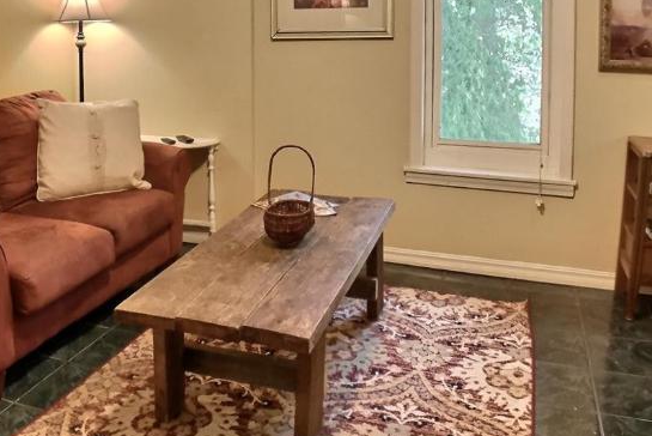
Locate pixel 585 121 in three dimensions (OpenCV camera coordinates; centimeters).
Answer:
(121, -46, 378)

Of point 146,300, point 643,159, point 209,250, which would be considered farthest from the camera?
point 643,159

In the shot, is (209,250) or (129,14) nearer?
(209,250)

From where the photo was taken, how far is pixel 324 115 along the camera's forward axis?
4.11m

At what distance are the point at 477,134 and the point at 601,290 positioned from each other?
94cm

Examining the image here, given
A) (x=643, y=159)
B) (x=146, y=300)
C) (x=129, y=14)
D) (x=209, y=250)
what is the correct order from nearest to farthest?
(x=146, y=300), (x=209, y=250), (x=643, y=159), (x=129, y=14)

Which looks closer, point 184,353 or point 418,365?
point 184,353

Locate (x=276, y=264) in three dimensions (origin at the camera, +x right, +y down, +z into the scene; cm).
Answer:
(-17, 15, 259)

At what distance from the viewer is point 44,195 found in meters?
3.47

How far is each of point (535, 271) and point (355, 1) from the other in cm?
162

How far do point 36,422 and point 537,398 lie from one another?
1.71 meters

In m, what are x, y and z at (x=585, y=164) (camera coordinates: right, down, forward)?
(1.22, -0.26, 3.83)

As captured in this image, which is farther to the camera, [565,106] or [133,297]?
[565,106]

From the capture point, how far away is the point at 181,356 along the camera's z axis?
8.25 feet

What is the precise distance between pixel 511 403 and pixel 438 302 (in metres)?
0.90

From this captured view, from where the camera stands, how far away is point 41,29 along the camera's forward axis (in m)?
4.05

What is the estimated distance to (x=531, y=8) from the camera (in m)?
3.79

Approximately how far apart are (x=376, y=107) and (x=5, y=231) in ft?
6.45

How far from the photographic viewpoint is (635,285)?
3.51 metres

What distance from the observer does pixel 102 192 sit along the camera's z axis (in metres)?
3.58

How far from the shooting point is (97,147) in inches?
140

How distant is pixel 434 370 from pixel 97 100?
8.50ft

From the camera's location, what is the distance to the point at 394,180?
4.10 m
